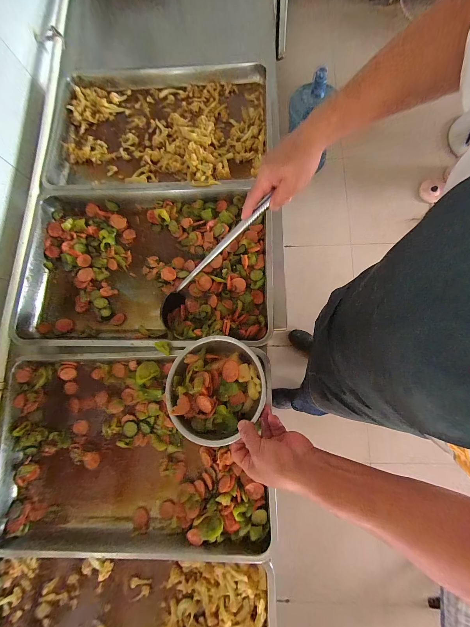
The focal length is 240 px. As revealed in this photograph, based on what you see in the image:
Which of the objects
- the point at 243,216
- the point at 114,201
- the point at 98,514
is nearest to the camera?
the point at 243,216

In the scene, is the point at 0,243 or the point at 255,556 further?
the point at 0,243

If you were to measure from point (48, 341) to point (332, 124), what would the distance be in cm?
67.7

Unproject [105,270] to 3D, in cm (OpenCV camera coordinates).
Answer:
(-32.6, -10.9, 63.6)

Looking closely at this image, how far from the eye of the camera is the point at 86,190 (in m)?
0.657

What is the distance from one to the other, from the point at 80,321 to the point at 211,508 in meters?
0.514

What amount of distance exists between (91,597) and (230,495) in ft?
1.169

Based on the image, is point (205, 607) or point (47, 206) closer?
point (205, 607)

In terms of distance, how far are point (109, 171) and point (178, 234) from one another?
11.86 inches

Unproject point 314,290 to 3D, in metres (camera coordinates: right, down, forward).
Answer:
(0.589, -0.166, 1.714)

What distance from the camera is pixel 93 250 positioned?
0.655m

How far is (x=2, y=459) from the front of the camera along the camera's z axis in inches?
21.83

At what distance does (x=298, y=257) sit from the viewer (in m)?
1.526

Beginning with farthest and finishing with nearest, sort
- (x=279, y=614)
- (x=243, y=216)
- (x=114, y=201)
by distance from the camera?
(x=279, y=614)
(x=114, y=201)
(x=243, y=216)

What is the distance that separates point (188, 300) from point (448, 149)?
1.850 m

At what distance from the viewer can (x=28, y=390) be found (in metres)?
0.584

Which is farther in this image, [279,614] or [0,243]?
[279,614]

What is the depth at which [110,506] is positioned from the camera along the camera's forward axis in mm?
535

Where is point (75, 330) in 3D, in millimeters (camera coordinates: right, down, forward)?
(-382, 43, 603)

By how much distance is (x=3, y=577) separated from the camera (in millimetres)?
515

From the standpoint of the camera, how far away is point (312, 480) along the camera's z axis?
290mm

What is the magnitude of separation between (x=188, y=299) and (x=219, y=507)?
436mm

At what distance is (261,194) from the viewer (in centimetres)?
39.1
